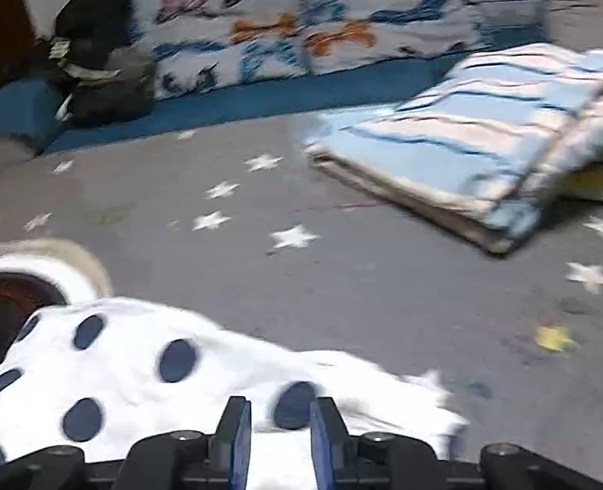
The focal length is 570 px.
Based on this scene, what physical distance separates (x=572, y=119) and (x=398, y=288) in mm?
157

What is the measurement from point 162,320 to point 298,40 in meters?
1.62

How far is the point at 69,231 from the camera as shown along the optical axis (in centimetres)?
44.3

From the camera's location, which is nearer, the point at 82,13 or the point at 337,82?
the point at 337,82

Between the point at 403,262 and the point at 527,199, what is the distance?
0.09 metres

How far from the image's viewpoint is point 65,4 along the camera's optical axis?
6.569ft

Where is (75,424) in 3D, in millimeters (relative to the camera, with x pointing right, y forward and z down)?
(-98, 223, 77)

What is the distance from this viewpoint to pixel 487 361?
0.26m

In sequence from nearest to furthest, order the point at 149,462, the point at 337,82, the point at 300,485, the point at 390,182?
the point at 149,462 → the point at 300,485 → the point at 390,182 → the point at 337,82

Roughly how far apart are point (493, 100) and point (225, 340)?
0.862 feet

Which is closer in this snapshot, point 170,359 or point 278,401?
point 278,401

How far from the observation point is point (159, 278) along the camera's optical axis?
366mm

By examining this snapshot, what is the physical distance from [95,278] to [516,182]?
0.937ft

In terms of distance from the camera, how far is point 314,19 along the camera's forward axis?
1.72 metres

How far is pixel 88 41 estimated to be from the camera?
166.5 centimetres

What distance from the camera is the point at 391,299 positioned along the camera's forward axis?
31.3cm

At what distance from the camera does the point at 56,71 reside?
1522 millimetres

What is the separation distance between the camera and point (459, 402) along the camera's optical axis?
0.809ft

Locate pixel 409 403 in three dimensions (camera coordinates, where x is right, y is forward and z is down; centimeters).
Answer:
(3.7, 18.4, 5.3)

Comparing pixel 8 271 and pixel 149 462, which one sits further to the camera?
pixel 8 271

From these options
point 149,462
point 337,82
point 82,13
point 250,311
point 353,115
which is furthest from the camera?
point 82,13

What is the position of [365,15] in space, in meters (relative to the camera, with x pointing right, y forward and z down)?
(0.206, 1.689, -0.727)

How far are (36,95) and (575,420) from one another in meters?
1.58
